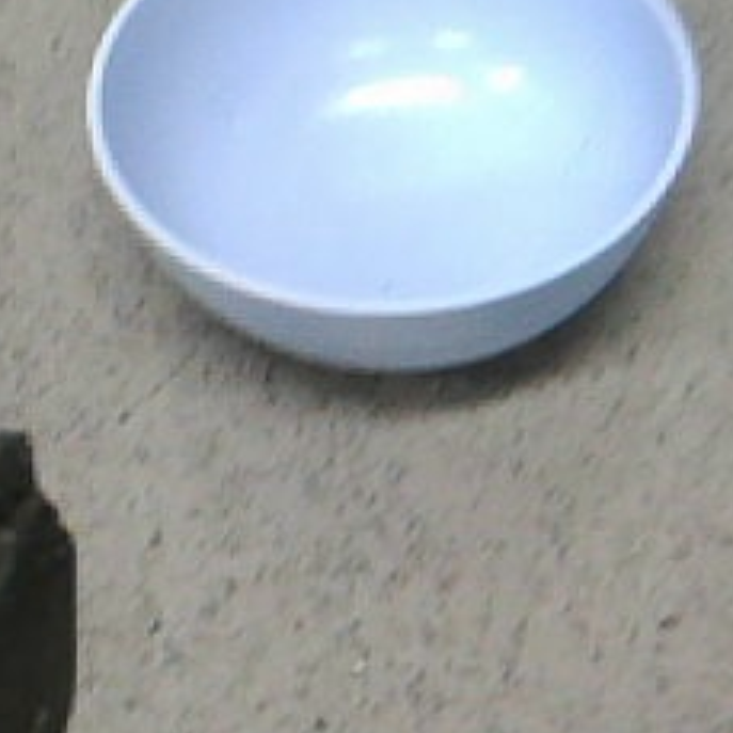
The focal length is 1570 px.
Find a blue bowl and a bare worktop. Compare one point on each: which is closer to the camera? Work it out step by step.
Blue bowl: at (395, 123), depth ≈ 39.2 cm
Bare worktop: at (440, 724), depth ≈ 30.3 cm
Compare the depths: 30.3 < 39.2
Closer to the camera: bare worktop
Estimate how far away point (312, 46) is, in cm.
38.9
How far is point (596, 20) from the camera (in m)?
0.372
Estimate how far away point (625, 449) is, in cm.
34.3
